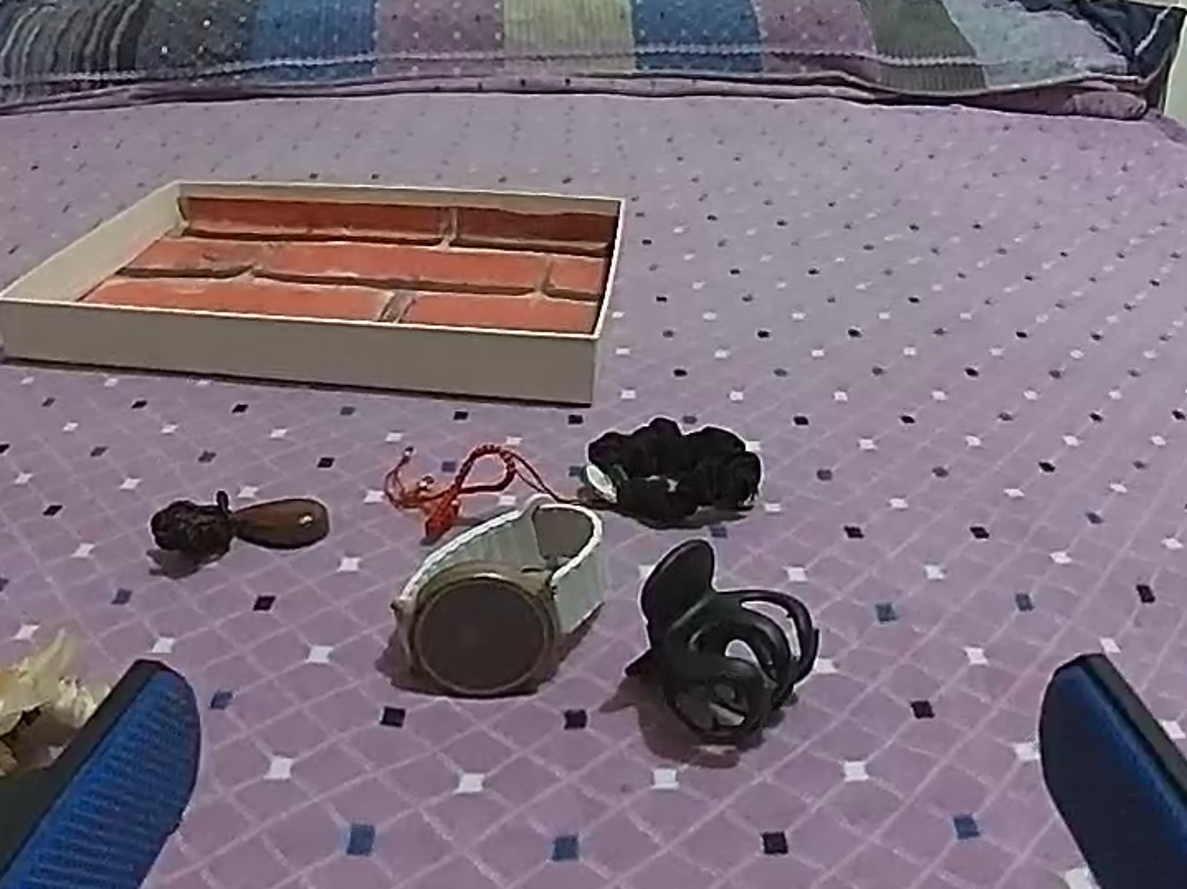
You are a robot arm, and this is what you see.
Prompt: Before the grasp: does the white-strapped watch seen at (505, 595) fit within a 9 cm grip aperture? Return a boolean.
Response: true

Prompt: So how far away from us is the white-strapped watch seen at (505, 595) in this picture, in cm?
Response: Close to 29.2 cm.

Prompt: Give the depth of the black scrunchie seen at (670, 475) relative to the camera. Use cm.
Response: Around 42.2 cm.

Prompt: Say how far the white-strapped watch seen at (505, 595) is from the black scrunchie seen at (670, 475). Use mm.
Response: Straight line: 144 mm.

